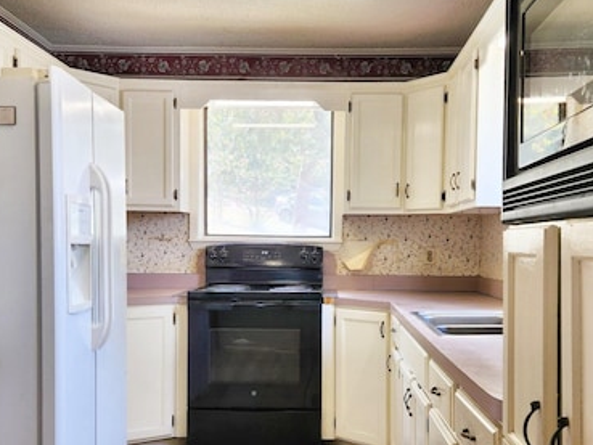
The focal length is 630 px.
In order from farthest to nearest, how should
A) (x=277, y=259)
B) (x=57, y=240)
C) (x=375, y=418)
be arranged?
(x=277, y=259) → (x=375, y=418) → (x=57, y=240)

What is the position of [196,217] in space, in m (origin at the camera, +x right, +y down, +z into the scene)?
(-0.64, -0.03, 4.07)

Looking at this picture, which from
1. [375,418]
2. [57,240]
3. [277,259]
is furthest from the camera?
[277,259]

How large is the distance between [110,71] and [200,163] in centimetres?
79

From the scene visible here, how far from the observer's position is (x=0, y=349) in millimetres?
2156

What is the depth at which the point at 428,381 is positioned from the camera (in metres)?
2.11

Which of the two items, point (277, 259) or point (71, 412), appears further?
point (277, 259)

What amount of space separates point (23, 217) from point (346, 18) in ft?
6.72

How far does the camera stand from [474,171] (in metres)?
2.82

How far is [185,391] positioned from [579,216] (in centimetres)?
300

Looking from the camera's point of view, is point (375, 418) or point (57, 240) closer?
point (57, 240)

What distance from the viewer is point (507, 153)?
50.4 inches

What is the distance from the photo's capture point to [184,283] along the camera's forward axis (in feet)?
13.3

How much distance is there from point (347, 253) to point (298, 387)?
97cm

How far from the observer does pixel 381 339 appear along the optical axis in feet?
11.0

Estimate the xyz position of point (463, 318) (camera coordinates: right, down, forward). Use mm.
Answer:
(703, 407, 2644)

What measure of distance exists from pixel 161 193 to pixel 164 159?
0.20 m

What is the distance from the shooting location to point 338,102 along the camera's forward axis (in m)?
3.79

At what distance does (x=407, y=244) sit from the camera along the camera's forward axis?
402cm

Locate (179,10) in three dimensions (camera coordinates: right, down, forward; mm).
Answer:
(-606, -1090, 3367)

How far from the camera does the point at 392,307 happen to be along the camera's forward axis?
10.4 feet

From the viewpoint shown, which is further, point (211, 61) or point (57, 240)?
point (211, 61)

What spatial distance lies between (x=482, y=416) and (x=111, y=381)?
5.98 ft
